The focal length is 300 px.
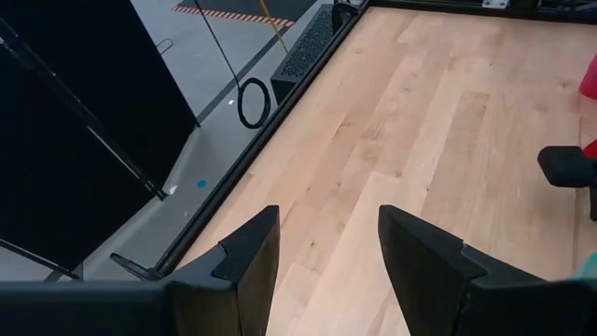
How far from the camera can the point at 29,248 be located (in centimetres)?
125.1

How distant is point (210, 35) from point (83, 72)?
173.5 centimetres

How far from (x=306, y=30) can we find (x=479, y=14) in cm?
77.3

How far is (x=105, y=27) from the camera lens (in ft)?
4.068

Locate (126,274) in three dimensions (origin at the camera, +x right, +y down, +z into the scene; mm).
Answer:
(-824, 489, 1413)

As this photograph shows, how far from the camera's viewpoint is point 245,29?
2646 millimetres

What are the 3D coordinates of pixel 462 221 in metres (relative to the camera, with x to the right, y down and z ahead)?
(0.234, 0.073, 0.437)

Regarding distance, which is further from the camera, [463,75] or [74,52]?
[74,52]

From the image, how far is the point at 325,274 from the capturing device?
0.424 metres

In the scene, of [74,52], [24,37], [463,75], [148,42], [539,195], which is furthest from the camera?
[148,42]

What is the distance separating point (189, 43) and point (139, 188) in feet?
5.470

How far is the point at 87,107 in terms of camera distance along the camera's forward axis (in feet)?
3.911

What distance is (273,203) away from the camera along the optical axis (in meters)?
0.507

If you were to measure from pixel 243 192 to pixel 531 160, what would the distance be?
1.552 feet

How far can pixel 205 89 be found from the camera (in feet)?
7.269

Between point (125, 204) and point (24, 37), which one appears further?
point (125, 204)

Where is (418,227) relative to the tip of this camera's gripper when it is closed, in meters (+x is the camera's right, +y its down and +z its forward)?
(0.023, -0.003, -0.025)

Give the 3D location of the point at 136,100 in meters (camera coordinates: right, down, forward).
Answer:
(-0.787, -0.339, 1.438)

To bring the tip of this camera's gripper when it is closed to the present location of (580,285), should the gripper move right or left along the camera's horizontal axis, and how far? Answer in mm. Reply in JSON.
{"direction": "right", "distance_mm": 24}

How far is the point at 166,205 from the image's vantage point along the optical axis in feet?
5.288

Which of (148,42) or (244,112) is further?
(244,112)

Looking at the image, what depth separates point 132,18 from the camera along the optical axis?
136.6 cm

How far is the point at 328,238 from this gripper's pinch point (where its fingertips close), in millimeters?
357

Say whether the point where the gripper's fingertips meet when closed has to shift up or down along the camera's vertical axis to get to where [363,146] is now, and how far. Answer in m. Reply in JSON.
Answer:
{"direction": "up", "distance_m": 0.064}

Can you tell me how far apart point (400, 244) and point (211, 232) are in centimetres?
45.1

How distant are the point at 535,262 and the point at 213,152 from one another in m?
1.655

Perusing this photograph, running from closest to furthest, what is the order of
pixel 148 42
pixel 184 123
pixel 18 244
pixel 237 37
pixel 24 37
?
pixel 24 37, pixel 18 244, pixel 148 42, pixel 184 123, pixel 237 37
